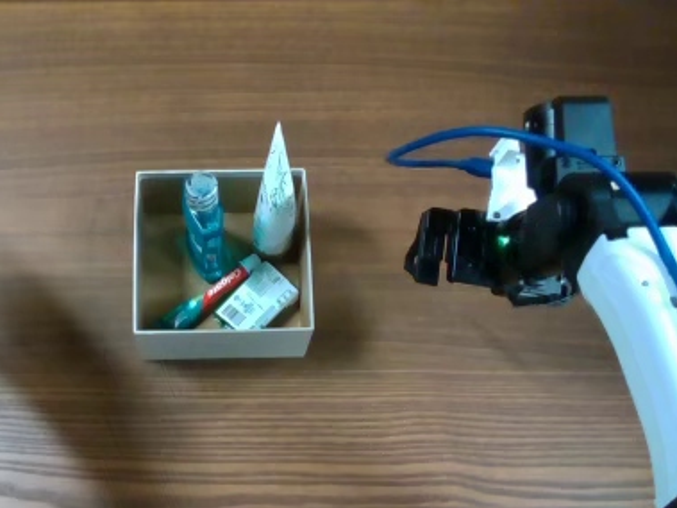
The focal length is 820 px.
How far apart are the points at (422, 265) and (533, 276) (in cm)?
9.6
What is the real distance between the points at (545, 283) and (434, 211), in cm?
11.5
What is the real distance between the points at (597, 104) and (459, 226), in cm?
14.8
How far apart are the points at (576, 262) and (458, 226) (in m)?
0.165
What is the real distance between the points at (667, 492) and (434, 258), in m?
0.313
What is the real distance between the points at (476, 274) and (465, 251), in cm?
2.2
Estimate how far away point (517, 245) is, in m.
0.660
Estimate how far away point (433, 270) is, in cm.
72.1
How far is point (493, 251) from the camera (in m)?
0.682
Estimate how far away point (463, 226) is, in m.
0.701
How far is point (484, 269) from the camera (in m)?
0.702
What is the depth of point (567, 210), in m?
0.540
